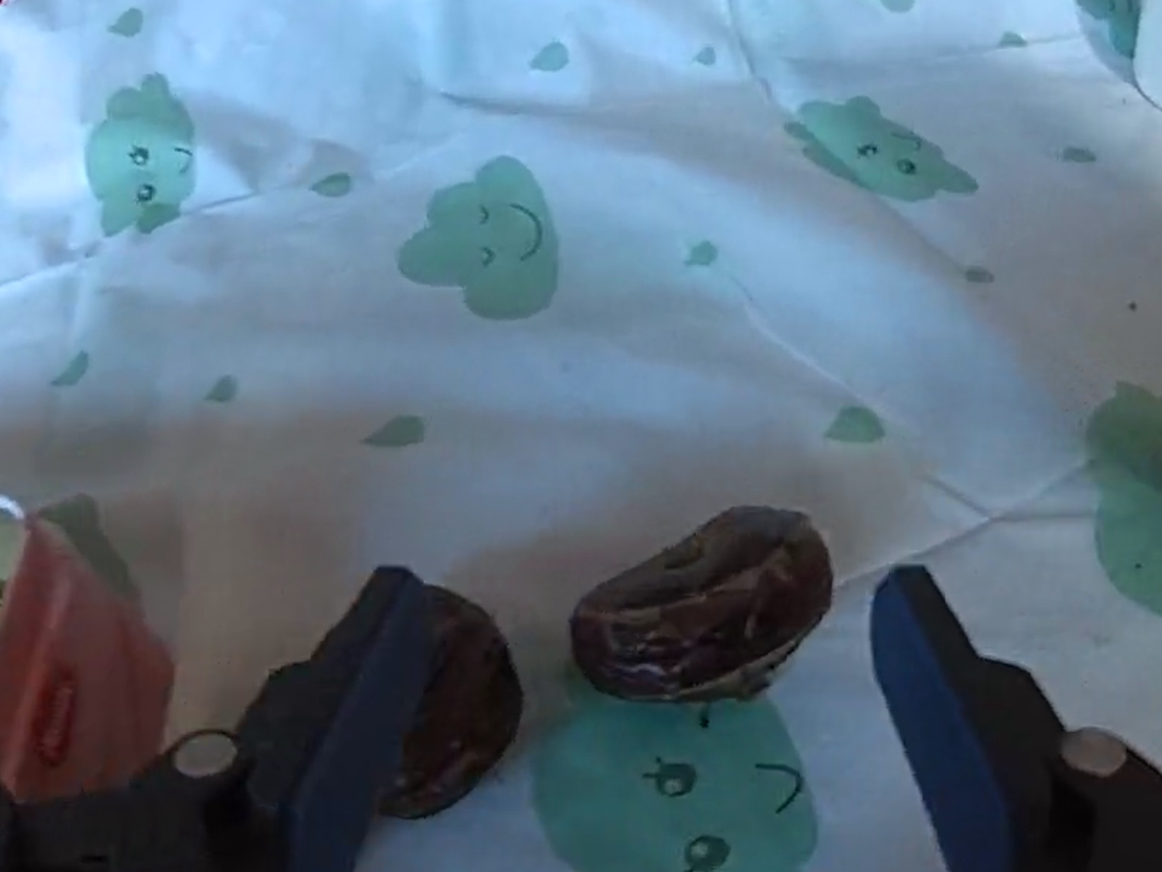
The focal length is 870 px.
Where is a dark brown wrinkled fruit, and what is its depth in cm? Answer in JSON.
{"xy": [716, 611], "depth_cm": 12.4}
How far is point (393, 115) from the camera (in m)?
0.280
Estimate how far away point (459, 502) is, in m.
0.174
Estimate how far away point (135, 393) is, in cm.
19.6
